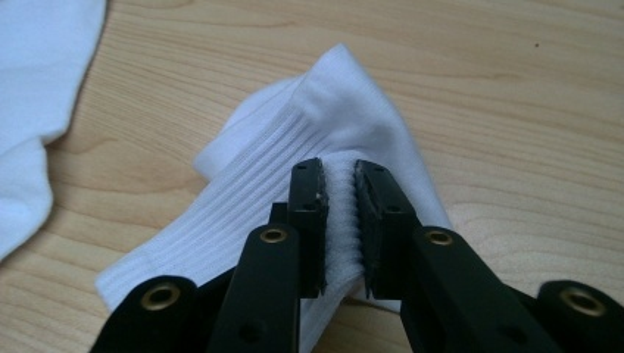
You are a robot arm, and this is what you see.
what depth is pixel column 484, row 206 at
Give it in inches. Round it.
5 inches
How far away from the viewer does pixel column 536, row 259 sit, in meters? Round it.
0.11 meters
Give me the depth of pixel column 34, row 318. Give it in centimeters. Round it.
11 centimeters
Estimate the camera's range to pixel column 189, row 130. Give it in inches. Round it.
6 inches
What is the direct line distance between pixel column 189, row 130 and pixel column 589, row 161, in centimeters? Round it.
17 centimeters
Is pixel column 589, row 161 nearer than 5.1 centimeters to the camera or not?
No
